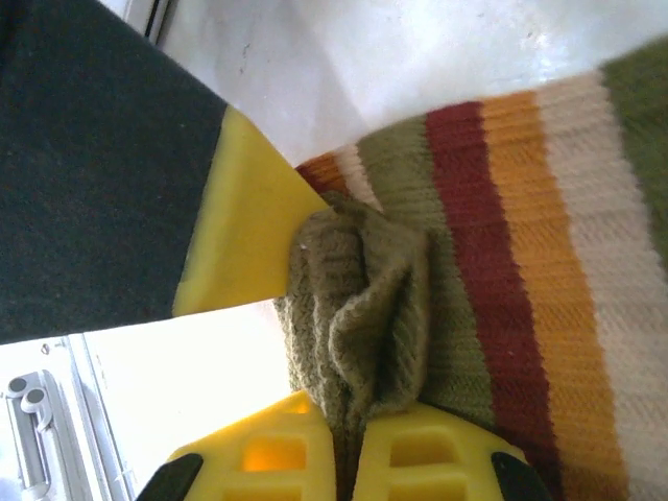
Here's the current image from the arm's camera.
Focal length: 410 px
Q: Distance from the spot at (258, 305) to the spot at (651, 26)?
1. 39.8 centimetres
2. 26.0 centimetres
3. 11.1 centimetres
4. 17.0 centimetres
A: 3. 11.1 centimetres
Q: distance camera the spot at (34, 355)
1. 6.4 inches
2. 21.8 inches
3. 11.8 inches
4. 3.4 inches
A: 3. 11.8 inches
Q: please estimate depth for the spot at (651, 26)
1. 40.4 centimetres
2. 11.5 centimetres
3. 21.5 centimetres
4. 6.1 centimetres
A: 4. 6.1 centimetres
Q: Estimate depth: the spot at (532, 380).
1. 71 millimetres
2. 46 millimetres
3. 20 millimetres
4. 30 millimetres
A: 1. 71 millimetres
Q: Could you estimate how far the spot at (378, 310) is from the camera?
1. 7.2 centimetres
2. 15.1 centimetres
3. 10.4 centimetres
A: 1. 7.2 centimetres
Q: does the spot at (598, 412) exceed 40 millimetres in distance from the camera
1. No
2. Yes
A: 2. Yes
